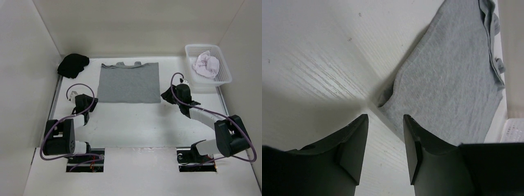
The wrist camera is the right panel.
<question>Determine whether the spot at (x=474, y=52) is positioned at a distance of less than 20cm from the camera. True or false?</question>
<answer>false</answer>
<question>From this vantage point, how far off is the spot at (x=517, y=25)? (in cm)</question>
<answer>42.5</answer>
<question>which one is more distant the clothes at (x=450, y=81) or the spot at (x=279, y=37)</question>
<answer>clothes at (x=450, y=81)</answer>
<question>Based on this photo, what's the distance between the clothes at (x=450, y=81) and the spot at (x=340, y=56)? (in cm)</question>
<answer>20.4</answer>
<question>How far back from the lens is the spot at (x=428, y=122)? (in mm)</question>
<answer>249</answer>
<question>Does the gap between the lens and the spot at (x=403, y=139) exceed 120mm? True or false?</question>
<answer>true</answer>
